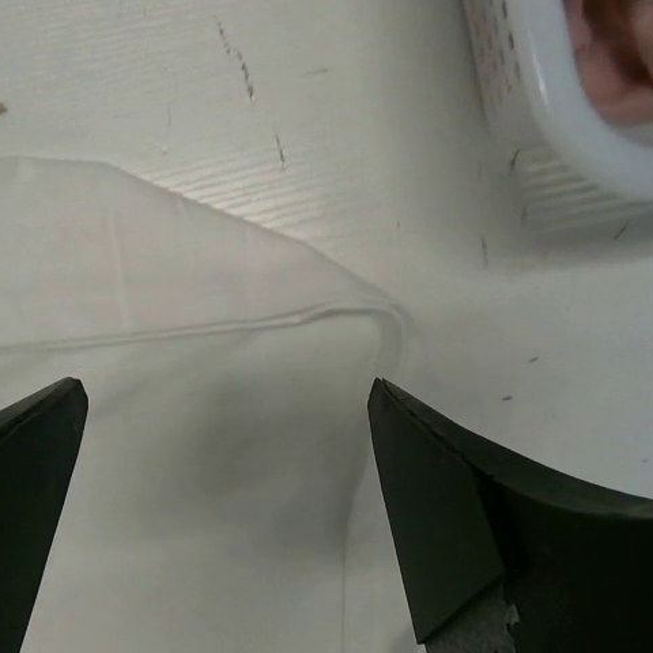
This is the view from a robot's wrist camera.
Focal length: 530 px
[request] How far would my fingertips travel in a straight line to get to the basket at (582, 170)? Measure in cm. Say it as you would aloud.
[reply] Eleven centimetres.
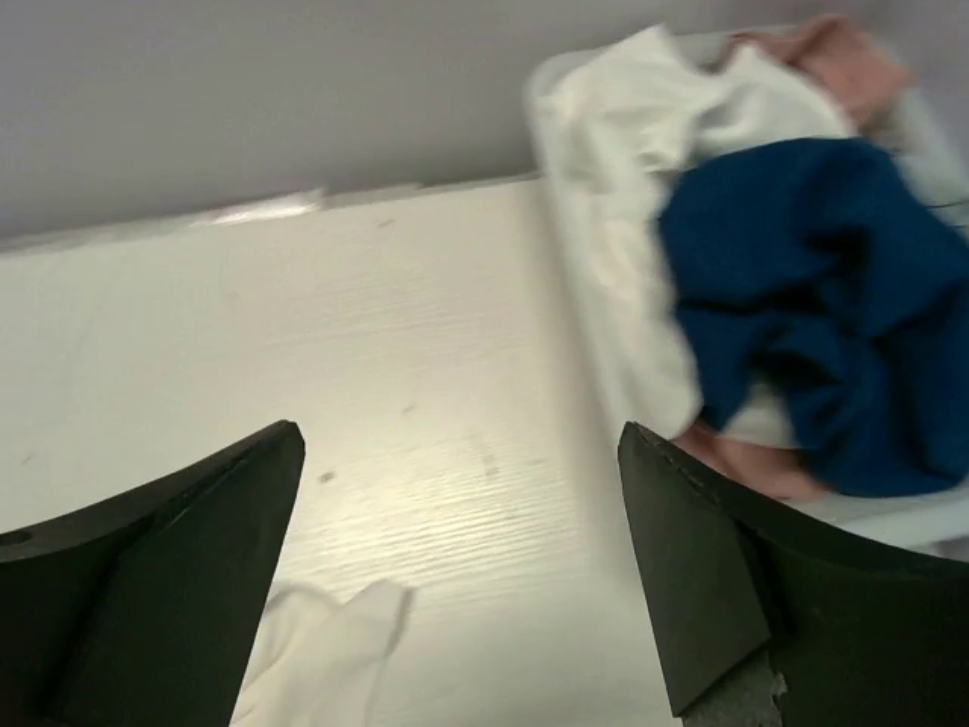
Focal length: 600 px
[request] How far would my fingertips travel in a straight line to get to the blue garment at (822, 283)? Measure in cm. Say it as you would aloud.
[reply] Twenty-four centimetres.
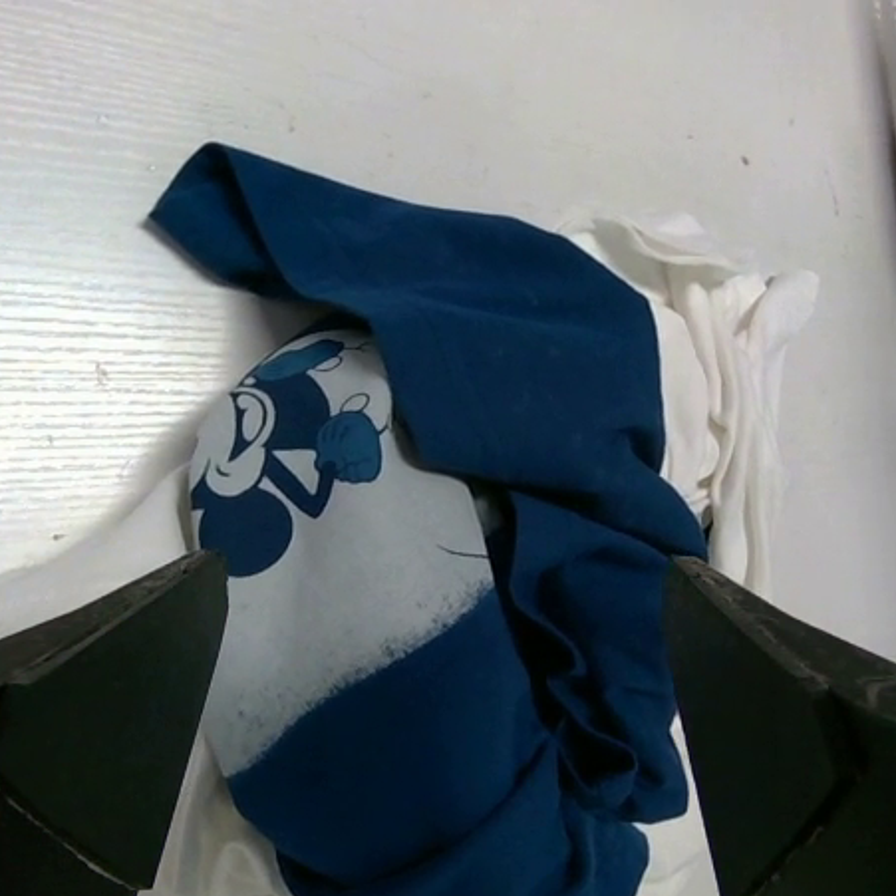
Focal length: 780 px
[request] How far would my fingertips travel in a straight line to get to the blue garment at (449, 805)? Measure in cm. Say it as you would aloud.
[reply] Nine centimetres.
